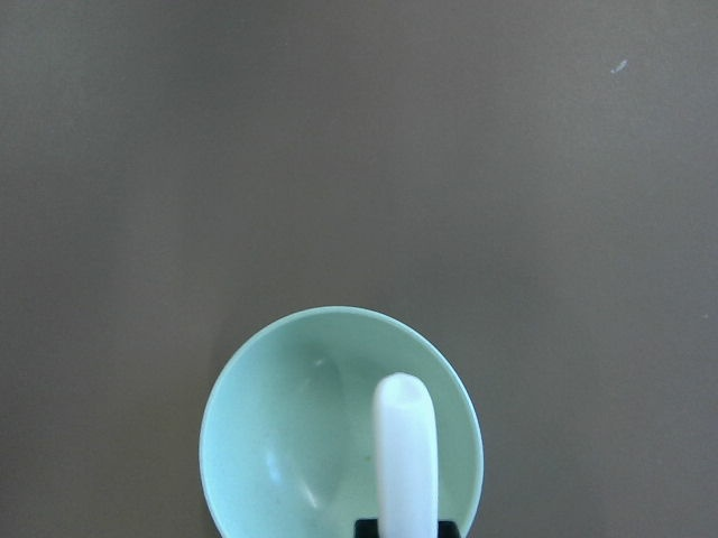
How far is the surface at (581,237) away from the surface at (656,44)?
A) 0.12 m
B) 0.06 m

A

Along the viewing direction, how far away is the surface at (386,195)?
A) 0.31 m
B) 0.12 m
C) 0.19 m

A

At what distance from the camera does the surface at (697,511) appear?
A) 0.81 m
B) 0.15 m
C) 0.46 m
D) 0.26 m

D

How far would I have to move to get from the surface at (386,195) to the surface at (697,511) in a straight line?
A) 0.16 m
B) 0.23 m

B

